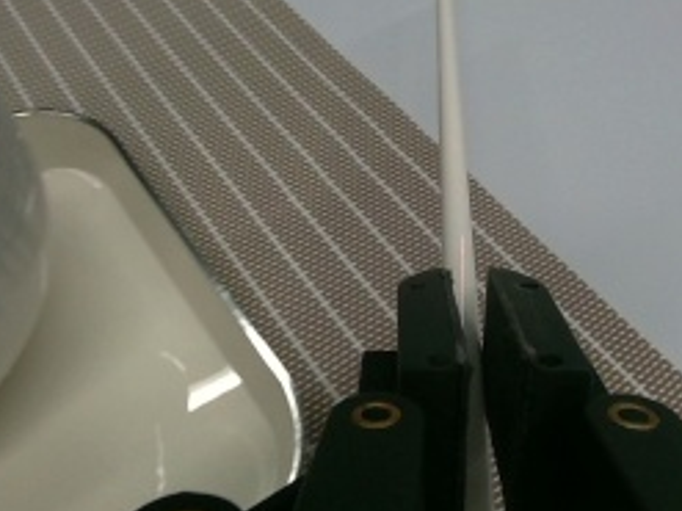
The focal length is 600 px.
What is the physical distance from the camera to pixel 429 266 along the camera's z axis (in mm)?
173

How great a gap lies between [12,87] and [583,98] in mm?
203

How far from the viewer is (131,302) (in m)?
0.172

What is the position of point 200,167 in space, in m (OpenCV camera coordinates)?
(-0.044, -0.028, 0.200)

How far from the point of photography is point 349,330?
0.535ft

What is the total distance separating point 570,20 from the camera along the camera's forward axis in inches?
9.06

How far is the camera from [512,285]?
0.094 meters

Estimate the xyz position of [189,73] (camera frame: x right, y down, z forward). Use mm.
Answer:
(-53, -65, 226)

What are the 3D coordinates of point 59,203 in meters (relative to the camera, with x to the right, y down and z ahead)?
(-0.085, -0.016, 0.195)

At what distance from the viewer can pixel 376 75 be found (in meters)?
0.220

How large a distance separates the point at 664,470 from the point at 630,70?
19.5 centimetres

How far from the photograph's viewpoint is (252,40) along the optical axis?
234 millimetres

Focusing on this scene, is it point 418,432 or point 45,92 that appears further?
point 45,92

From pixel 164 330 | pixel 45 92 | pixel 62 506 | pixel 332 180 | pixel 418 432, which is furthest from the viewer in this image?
pixel 45 92

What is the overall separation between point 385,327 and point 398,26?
13.0 centimetres

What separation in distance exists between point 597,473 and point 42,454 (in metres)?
0.133

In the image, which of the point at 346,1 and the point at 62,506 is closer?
the point at 62,506

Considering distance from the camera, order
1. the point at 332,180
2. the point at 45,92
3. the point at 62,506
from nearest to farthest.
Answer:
1. the point at 62,506
2. the point at 332,180
3. the point at 45,92

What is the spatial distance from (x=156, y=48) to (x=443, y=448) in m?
0.205

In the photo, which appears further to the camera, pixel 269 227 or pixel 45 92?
pixel 45 92

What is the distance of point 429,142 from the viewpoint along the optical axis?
0.199m

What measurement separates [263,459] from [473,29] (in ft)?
0.579

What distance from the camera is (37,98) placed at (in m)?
0.225
